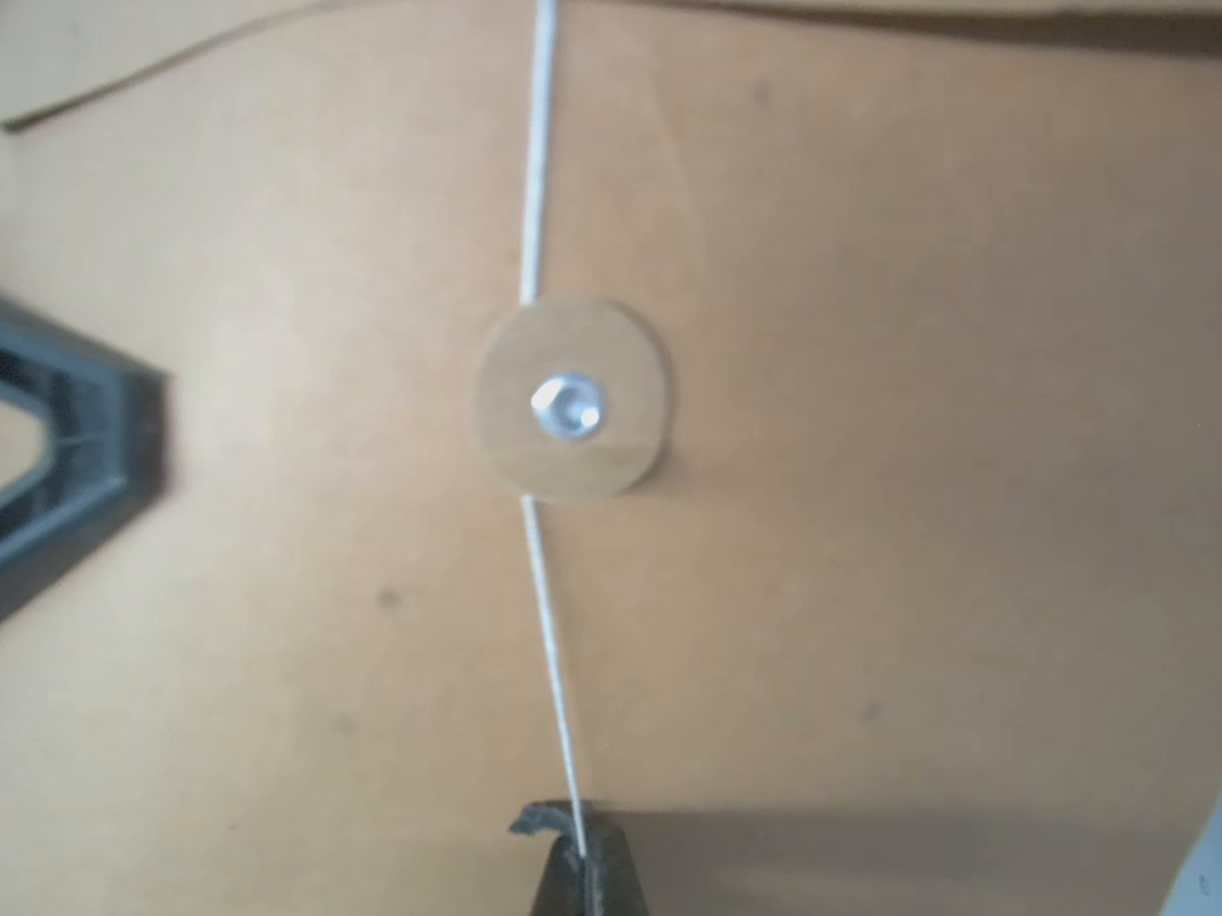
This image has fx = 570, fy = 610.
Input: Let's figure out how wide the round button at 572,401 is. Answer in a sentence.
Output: My estimate is 1.0 centimetres.
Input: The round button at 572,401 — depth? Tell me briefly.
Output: Looks like 7.8 centimetres.
